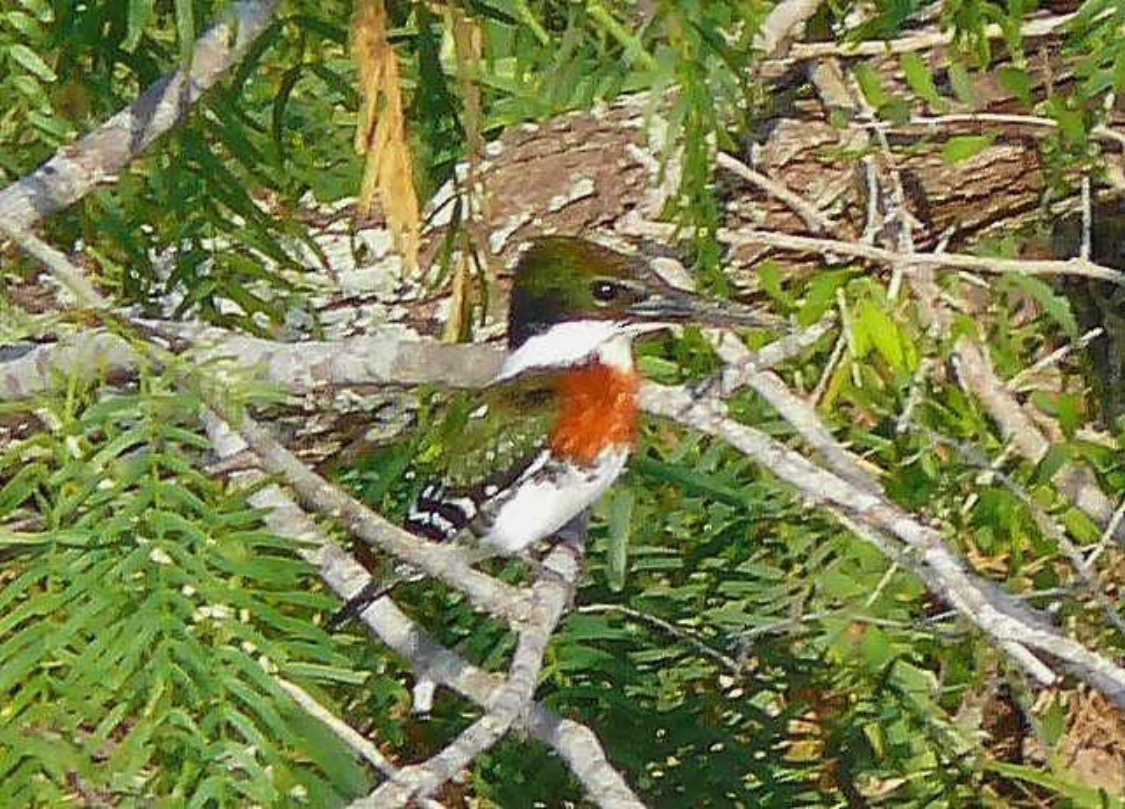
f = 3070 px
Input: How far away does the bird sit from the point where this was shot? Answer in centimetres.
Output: 92.6
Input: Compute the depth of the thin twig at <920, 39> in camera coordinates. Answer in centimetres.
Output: 104.5
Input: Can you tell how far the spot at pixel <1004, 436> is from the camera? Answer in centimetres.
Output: 102.9
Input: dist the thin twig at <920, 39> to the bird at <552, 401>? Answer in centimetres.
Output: 21.1
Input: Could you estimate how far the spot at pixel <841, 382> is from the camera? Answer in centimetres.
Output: 99.6
